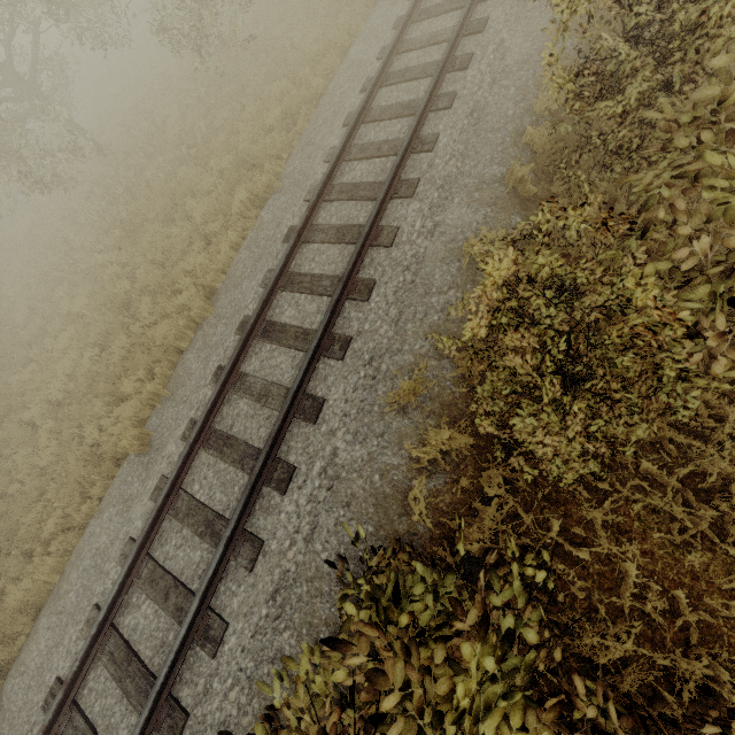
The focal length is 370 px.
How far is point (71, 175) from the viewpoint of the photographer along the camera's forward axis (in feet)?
40.7

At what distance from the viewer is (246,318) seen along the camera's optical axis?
22.4 ft

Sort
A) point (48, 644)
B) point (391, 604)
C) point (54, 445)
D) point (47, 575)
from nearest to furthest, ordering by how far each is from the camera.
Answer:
point (391, 604)
point (48, 644)
point (47, 575)
point (54, 445)

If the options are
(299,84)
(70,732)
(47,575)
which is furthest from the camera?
(299,84)

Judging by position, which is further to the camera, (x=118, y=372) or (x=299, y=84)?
(x=299, y=84)

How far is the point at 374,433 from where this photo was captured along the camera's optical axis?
16.6 feet

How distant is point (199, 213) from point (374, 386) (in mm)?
7447

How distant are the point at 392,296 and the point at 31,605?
351 inches

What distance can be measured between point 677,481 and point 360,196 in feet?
20.6

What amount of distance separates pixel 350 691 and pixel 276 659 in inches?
60.4

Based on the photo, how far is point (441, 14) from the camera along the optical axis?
26.8 feet

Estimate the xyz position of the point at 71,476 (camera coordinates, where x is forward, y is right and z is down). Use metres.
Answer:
(7.85, -6.31, 2.32)

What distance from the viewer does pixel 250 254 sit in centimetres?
794

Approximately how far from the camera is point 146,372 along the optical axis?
8266 mm

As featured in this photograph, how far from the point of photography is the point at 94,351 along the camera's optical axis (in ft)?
30.6

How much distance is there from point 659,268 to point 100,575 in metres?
8.55

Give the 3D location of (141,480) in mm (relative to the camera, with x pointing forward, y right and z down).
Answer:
(6625, -4068, 2039)

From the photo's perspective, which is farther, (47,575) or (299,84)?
(299,84)

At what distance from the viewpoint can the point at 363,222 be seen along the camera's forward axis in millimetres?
6594

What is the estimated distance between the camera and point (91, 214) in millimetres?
12648

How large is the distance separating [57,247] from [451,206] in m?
15.2

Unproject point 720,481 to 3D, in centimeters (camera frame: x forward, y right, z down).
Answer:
(365, 350, 113)

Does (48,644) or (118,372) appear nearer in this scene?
(48,644)
